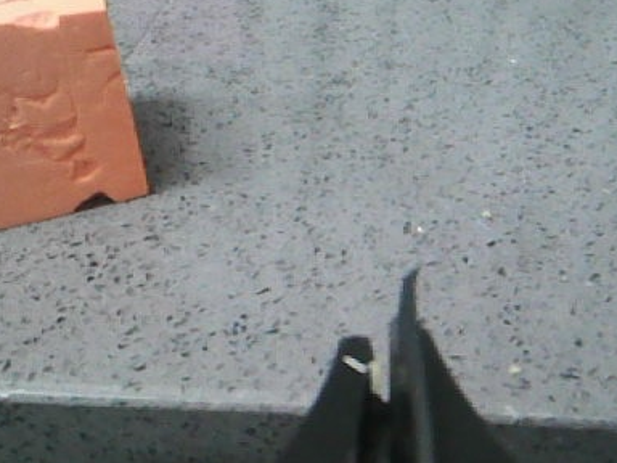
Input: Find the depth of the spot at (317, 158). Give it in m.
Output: roughly 0.250m
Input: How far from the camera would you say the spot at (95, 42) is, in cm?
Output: roughly 20.6cm
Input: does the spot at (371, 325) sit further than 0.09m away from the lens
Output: yes
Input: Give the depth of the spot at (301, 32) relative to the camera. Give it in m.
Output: roughly 0.322m
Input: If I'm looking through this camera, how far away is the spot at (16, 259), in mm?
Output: roughly 220mm
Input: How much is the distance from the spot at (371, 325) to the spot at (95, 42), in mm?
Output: roughly 101mm
